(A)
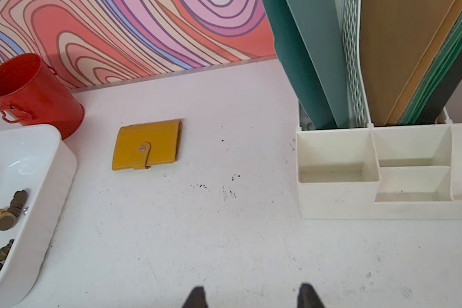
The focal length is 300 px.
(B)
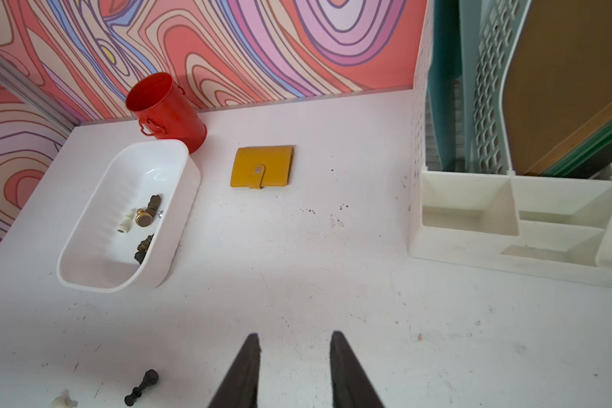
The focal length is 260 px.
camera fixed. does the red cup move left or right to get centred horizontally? right
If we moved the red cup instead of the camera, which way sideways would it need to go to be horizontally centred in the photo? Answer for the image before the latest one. right
